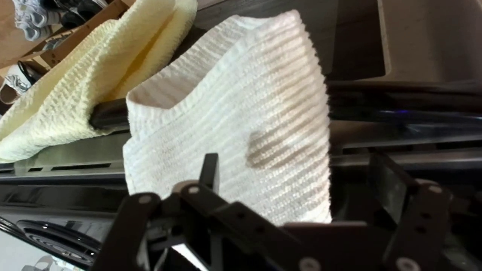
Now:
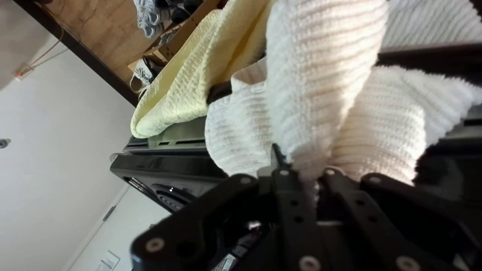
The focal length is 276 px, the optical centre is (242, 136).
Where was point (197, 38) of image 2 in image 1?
[88, 47]
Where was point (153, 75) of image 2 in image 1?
[31, 85]
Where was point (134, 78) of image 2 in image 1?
[5, 87]
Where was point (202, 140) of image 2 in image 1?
[86, 166]
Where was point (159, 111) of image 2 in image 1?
[26, 131]
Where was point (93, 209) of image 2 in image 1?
out of view
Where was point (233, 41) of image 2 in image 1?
[127, 55]
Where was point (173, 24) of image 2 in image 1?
[64, 29]
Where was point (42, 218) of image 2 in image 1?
out of view
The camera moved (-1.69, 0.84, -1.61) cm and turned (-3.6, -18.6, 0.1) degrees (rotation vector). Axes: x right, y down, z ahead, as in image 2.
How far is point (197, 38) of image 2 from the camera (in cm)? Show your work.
In image 1: (88, 47)
Lens distortion: small
With the camera's turn undone = (88, 47) rotated by (3.6, 18.6, -0.1) degrees = (189, 39)
Disparity in x = 189 - 197 = -8 px, too small to triangulate
Depth ~ 63.3 cm
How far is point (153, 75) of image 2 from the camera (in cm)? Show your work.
In image 1: (31, 85)
Lens distortion: small
With the camera's turn undone = (31, 85) rotated by (3.6, 18.6, -0.1) degrees = (146, 77)
Disparity in x = 146 - 153 = -7 px, too small to triangulate
Depth ~ 106.2 cm
